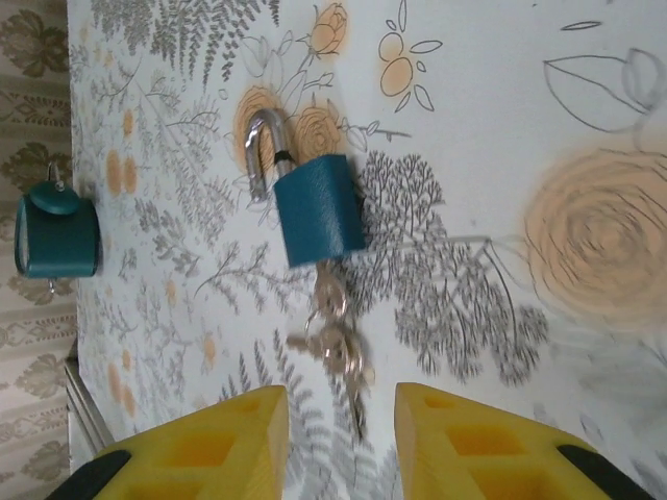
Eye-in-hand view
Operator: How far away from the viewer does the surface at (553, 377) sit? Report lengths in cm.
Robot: approximately 10.3 centimeters
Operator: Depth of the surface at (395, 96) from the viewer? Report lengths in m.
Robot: approximately 0.130 meters
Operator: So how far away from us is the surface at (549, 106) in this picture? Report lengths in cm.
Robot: approximately 9.8 centimeters
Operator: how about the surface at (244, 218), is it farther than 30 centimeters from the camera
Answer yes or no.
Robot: no
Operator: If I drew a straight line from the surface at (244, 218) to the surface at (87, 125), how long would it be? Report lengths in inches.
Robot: approximately 11.4 inches
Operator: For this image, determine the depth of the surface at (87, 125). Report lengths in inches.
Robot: approximately 15.3 inches
